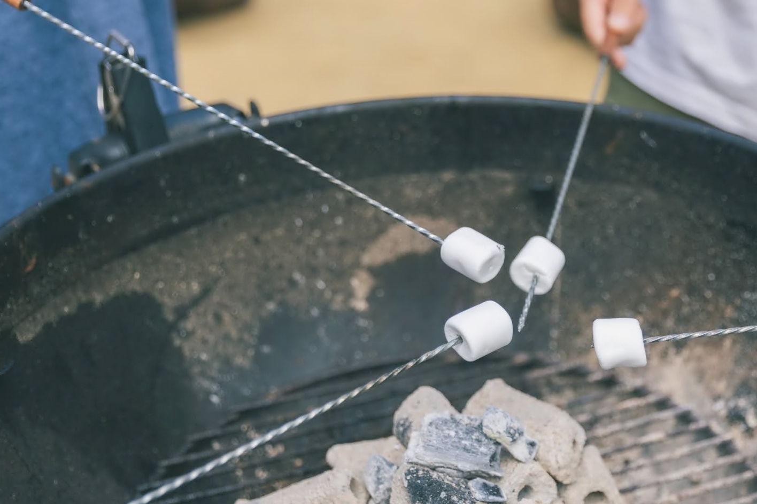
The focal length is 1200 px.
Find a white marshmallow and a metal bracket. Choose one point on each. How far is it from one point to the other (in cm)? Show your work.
White marshmallow: at (480, 330), depth ≈ 62.4 cm
Metal bracket: at (129, 101), depth ≈ 79.1 cm
Gap in the image plane ≈ 27.7 cm
Depth gap = 79.1 - 62.4 = 16.7 cm
Straight-line distance = √(gap in the image plane² + depth gap²) = √(27.7² + 16.7²) = 32.3 cm
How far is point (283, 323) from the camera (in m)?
0.876
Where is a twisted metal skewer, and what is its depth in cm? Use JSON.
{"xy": [568, 176], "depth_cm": 74.8}
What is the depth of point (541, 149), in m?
0.858
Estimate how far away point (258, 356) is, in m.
0.867
